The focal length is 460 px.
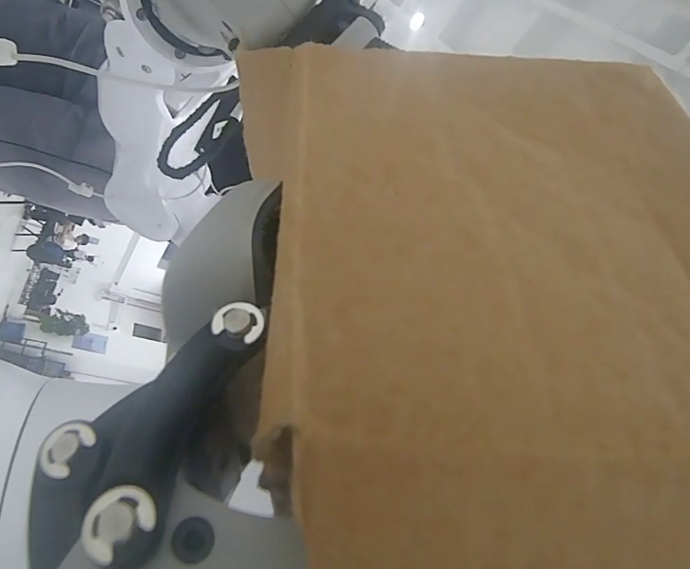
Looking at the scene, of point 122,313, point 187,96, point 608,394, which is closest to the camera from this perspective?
point 608,394

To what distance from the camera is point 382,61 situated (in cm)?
9.9

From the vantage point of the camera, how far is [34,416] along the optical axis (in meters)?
0.348

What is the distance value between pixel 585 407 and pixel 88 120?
0.912 m

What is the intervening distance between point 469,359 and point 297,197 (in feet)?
0.117

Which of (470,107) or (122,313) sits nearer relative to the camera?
(470,107)

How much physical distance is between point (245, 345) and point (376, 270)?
28 millimetres

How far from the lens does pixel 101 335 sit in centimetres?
498.6

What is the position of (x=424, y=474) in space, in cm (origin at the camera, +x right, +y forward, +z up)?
(0.9, 5.8, -2.2)

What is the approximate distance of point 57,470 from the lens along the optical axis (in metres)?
0.066

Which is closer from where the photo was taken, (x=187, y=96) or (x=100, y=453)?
(x=100, y=453)

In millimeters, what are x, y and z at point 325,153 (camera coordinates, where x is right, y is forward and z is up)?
(-3, 79, 23)

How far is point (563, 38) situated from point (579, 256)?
635.3 centimetres

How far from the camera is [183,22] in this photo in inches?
6.83

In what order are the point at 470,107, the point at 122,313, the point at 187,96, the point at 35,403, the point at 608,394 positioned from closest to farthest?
the point at 608,394, the point at 470,107, the point at 187,96, the point at 35,403, the point at 122,313

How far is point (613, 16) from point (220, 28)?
6.115m

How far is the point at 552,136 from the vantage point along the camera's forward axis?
0.088 m

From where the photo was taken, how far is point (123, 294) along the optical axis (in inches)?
209.46

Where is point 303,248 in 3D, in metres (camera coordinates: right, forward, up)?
(-0.006, 0.070, 0.006)

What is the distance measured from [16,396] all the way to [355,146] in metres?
0.403

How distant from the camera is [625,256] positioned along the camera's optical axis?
0.077 meters

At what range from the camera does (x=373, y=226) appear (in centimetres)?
7.4

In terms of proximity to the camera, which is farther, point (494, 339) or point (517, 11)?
point (517, 11)
